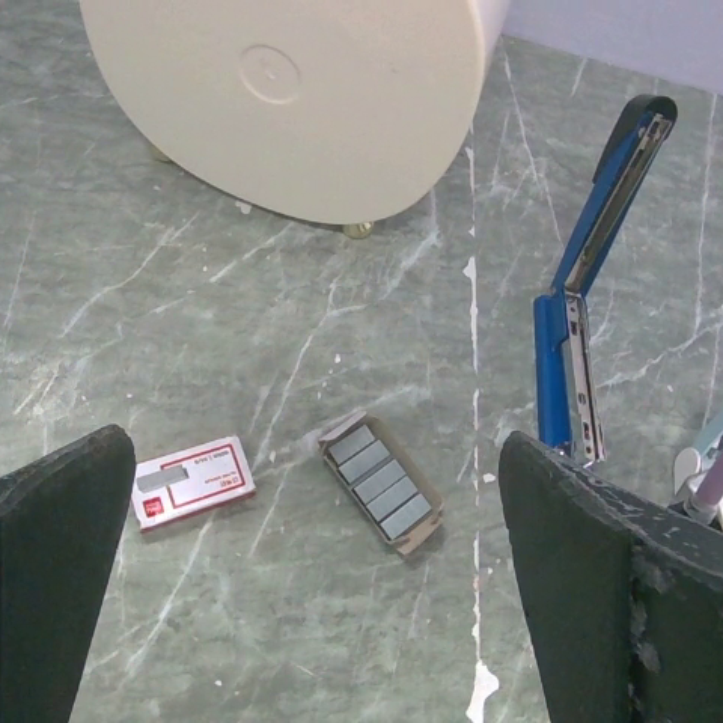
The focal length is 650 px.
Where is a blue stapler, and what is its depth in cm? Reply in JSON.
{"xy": [570, 430], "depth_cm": 43.8}
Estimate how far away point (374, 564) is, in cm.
39.4
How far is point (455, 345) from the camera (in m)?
0.471
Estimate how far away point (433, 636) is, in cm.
38.4
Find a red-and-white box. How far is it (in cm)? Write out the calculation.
Location: (198, 478)
Edge pixels: (179, 453), (199, 511)
Size in the image = sqrt((199 - 179)^2 + (511 - 453)^2) = 61 px
Actual size ≈ 3.6 cm
Depth = focal length * actual size / size in the image = 650 * 3.6 / 61 = 38.4 cm
